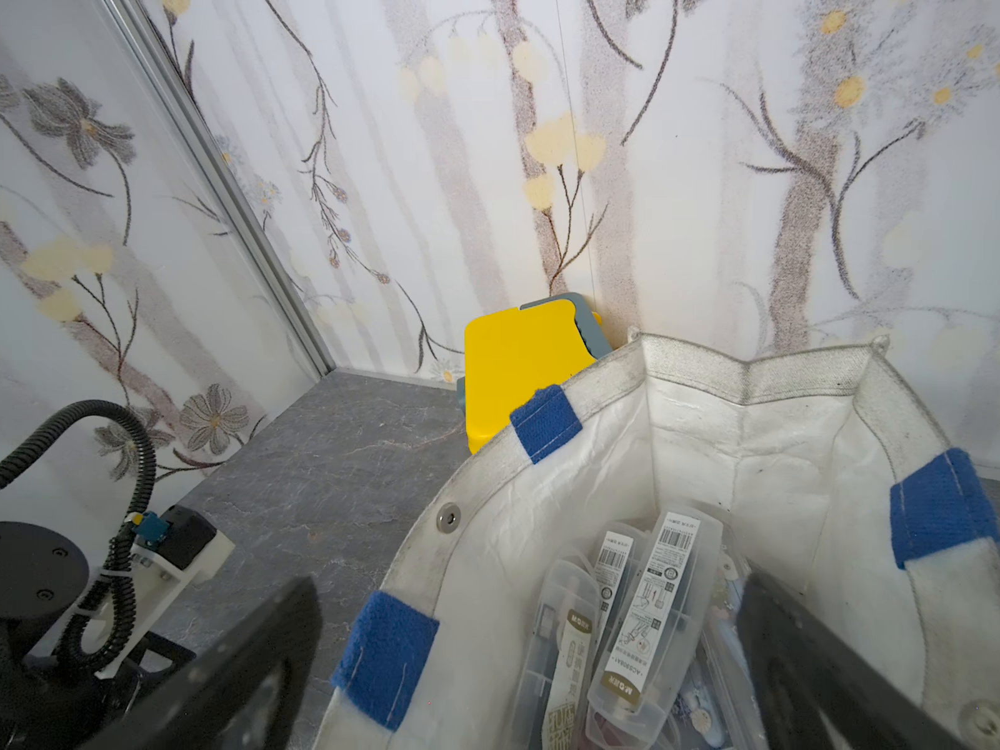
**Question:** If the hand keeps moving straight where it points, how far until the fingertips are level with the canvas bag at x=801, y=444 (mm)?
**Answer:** 148mm

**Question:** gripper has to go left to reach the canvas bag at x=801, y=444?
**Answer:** No

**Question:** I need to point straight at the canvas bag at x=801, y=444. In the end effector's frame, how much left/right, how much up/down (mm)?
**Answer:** 169mm right, 67mm down

